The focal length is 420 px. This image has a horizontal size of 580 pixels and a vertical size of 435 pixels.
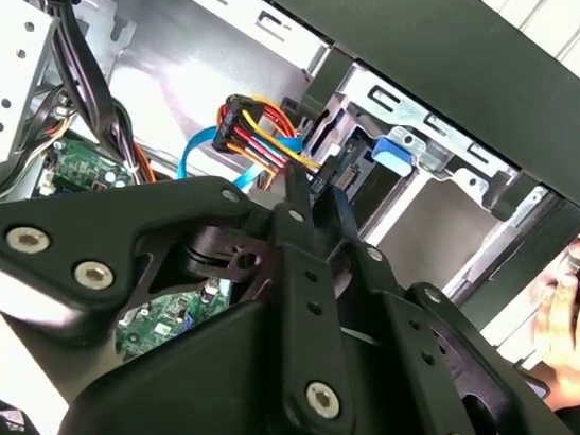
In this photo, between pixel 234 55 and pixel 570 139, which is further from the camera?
pixel 234 55

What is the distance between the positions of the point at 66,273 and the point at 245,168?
10.70 inches

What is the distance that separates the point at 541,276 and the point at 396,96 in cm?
33.8

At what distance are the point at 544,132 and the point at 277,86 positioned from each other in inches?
7.79

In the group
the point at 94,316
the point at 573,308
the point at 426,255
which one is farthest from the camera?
the point at 573,308

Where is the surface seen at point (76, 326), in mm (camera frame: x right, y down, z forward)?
(-33, 17, 64)

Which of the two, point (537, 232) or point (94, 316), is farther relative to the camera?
point (537, 232)

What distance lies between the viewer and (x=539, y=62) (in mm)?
148

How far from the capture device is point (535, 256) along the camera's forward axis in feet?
0.595

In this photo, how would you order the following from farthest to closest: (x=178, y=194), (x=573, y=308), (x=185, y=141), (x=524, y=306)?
(x=524, y=306) > (x=573, y=308) > (x=185, y=141) > (x=178, y=194)

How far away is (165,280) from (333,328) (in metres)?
0.049

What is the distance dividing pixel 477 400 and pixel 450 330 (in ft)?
0.058

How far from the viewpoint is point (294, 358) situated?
69 millimetres

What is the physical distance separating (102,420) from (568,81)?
6.89 inches

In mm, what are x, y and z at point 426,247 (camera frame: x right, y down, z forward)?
(84, 19, 260)

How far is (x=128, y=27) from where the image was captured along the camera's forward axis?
0.236 meters

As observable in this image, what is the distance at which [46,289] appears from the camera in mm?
61

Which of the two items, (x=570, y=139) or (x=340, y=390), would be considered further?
(x=570, y=139)

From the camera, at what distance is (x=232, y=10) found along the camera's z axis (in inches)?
5.45

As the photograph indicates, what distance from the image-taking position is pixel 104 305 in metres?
0.064

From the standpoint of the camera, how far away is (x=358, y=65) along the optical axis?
0.490 feet

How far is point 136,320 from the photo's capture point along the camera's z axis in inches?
15.02

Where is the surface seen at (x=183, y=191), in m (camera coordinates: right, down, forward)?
(-0.026, -0.006, 0.101)
